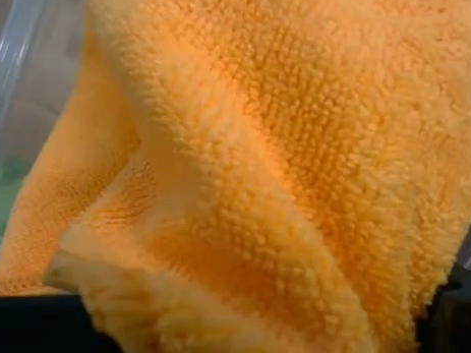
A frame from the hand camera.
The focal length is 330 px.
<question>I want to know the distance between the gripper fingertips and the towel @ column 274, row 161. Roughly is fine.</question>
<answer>Around 5 centimeters, I'd say.</answer>
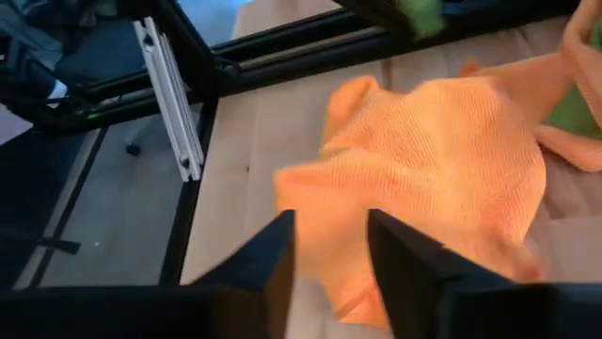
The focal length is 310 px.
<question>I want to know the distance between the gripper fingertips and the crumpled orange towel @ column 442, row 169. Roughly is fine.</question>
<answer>Around 11 centimeters, I'd say.</answer>
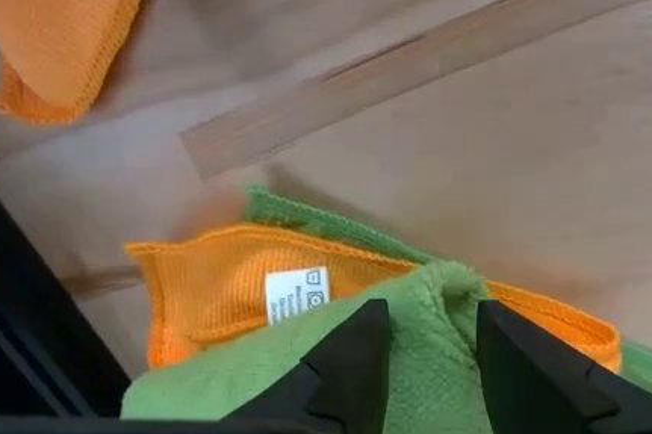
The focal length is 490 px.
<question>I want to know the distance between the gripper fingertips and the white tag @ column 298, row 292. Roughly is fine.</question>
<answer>Around 6 centimeters, I'd say.</answer>
